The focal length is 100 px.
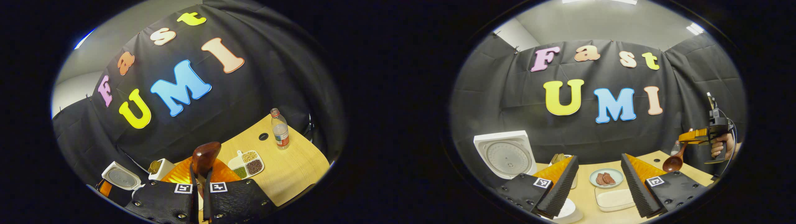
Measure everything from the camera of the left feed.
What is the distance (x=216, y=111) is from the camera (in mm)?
632

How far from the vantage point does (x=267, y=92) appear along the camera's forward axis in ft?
1.736

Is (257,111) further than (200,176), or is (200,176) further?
(257,111)

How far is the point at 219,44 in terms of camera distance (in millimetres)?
482

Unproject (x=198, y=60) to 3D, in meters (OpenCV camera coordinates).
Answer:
(-0.009, -0.385, 0.547)

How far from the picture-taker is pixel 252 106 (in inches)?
22.88

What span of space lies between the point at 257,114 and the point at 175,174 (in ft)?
2.170

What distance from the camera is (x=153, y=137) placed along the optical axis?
74.6 cm

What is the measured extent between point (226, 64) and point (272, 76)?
1.019 feet

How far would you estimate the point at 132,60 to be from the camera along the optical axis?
58.0cm

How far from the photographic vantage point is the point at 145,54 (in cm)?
56.2

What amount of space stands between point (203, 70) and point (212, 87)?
133 millimetres

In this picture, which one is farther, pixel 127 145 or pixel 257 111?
pixel 127 145

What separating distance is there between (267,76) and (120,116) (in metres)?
1.224

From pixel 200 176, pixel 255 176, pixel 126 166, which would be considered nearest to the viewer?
pixel 200 176

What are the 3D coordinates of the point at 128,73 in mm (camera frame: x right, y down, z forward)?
(-597, -389, 609)

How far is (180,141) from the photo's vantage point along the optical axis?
73.8 centimetres

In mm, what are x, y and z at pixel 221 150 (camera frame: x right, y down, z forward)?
(139, 254, 571)

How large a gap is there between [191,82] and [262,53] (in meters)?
0.526

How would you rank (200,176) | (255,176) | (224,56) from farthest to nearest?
(224,56) > (255,176) > (200,176)

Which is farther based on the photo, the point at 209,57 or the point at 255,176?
the point at 209,57

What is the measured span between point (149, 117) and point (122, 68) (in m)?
0.597

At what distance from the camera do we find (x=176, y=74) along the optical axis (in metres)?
0.594
